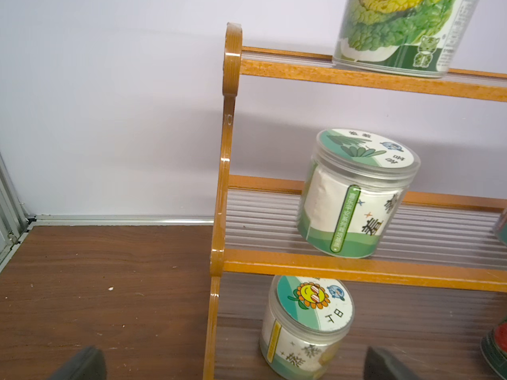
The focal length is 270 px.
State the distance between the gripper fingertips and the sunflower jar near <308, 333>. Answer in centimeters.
18.1
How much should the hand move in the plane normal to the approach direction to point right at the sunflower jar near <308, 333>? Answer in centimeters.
7.2 right, then 12.6 down
